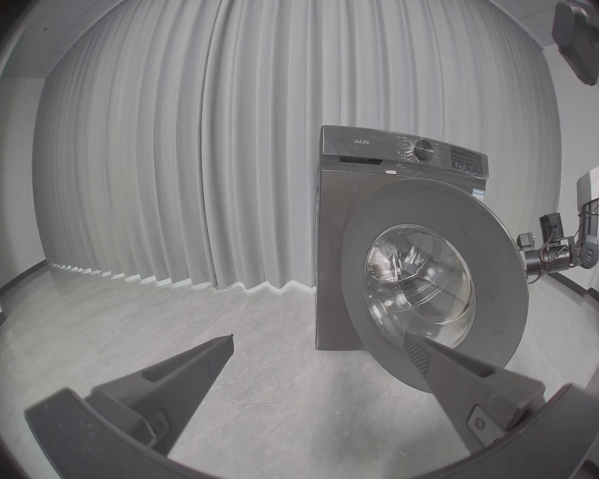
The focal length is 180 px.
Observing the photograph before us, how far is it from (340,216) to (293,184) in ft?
1.835

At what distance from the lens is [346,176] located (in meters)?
0.479

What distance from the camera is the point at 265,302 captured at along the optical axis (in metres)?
1.056

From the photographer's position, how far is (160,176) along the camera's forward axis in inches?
38.60

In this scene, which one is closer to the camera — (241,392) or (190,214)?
(241,392)

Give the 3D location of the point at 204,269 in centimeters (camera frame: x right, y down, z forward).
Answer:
(-64.9, 20.4, 117.5)

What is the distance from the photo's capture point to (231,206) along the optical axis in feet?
3.453

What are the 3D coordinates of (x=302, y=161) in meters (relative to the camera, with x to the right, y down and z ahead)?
(0.012, -0.424, 0.948)

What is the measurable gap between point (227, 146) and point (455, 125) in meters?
1.437

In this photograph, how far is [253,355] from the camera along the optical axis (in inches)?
27.29

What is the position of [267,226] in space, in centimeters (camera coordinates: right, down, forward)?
(-18.9, -7.8, 107.1)

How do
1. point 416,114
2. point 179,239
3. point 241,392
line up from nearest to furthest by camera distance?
point 241,392
point 416,114
point 179,239

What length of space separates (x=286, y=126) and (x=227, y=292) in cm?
108.1

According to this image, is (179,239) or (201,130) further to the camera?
(179,239)

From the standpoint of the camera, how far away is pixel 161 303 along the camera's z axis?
99.1cm

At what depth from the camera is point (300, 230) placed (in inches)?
42.05

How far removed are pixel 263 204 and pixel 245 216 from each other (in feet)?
0.420

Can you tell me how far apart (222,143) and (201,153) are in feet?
0.428

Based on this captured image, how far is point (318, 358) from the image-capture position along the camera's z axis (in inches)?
26.55

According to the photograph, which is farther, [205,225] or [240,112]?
[205,225]

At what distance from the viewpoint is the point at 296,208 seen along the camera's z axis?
1035mm

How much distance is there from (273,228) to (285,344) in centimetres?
62.3

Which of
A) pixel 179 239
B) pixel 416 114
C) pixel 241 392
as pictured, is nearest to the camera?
pixel 241 392
